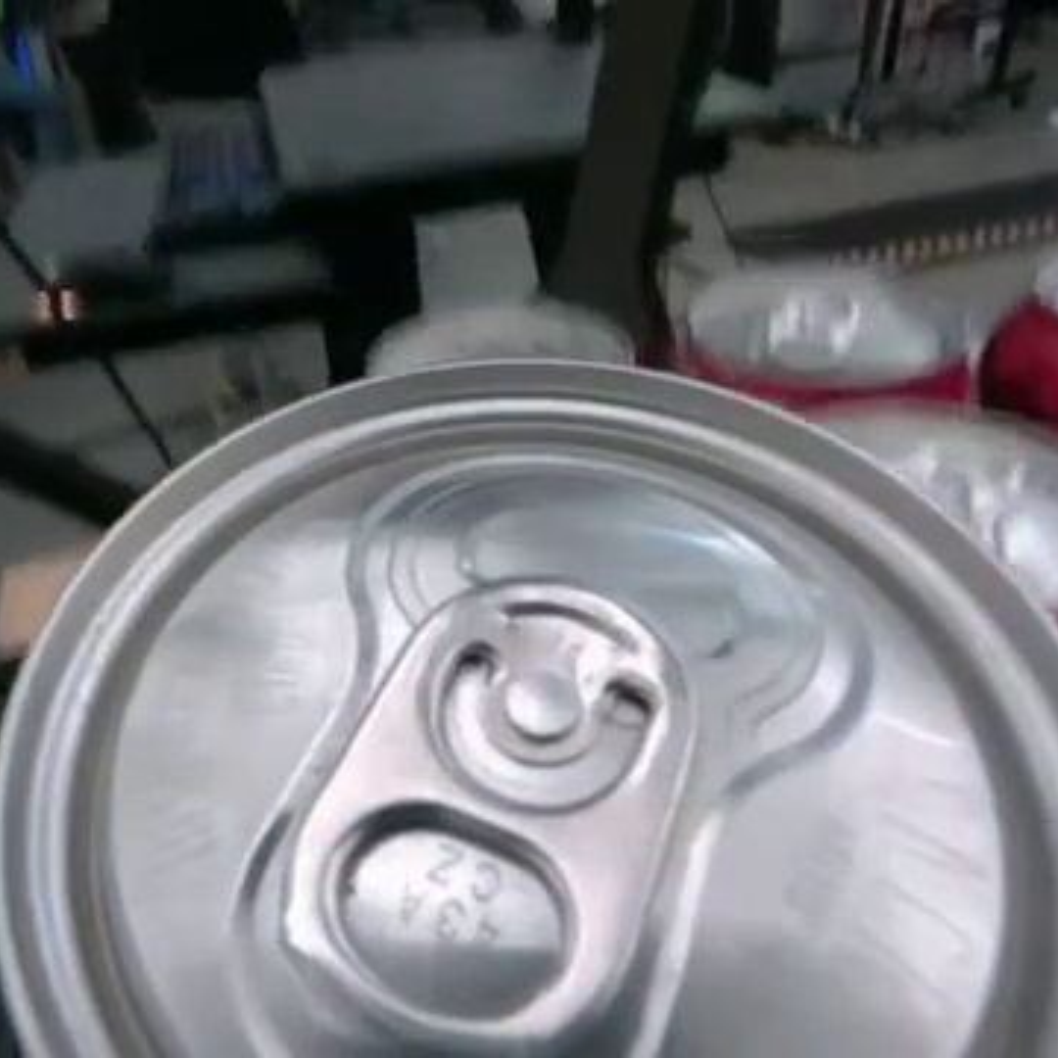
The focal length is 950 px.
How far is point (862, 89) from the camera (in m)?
4.131
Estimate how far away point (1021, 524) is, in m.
0.132
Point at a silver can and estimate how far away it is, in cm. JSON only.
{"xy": [468, 336], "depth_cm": 20.4}
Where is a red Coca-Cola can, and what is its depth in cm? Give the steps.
Position in the image: (806, 336)
Opposite edges: (680, 337), (968, 337)
Span in the image = 968 - 680 = 288 px
Physical span ≈ 5.3 cm
Depth = focal length * physical span / span in the image = 950 * 5.3 / 288 = 17.5 cm
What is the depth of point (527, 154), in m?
0.813
